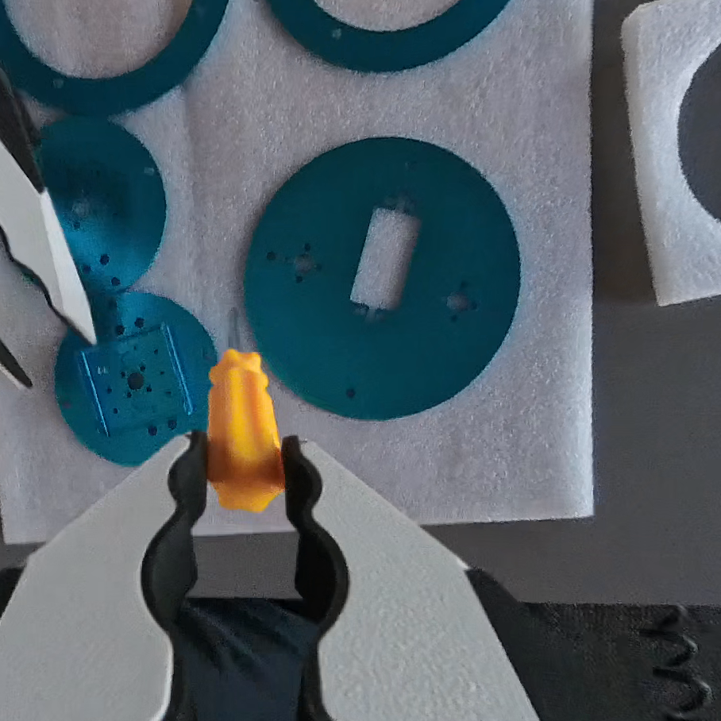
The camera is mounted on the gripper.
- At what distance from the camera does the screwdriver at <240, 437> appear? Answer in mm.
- ~139 millimetres
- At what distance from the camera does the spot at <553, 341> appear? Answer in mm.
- ~307 millimetres
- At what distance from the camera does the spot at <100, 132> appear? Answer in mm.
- ~302 millimetres
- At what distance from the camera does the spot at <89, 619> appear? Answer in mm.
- ~75 millimetres
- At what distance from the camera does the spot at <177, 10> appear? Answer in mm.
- ~310 millimetres
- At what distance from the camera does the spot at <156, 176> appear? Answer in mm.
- ~302 millimetres
